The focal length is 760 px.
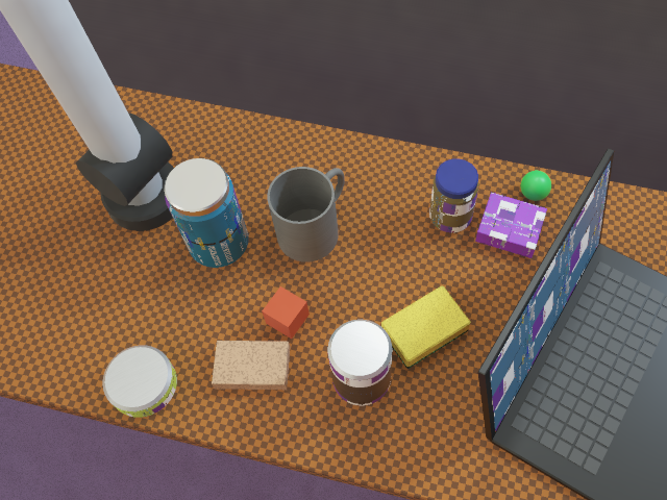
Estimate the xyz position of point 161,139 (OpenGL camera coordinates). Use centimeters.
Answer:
(-22.5, 14.5, -100.0)

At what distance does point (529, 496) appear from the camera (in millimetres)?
882

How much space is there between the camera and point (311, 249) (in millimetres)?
1011

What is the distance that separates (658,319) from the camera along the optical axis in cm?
96.1

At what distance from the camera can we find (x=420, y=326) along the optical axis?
0.958 meters

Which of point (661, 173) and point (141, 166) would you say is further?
point (661, 173)

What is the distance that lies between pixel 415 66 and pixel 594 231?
0.655 meters

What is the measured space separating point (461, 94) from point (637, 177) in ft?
1.420

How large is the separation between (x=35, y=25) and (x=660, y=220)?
825mm

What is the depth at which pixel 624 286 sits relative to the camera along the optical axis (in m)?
0.986

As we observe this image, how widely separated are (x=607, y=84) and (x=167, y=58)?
930mm

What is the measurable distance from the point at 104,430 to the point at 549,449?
104.8 centimetres

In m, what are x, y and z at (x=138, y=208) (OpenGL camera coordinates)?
(-0.269, 0.057, -1.056)

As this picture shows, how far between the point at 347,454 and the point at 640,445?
13.86 inches

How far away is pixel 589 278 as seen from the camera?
0.994 meters

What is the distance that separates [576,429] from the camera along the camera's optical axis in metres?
0.903

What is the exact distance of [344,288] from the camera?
1.021 m

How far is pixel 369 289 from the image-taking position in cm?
101.8

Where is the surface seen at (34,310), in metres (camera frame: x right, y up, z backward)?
(-0.399, -0.082, -1.031)
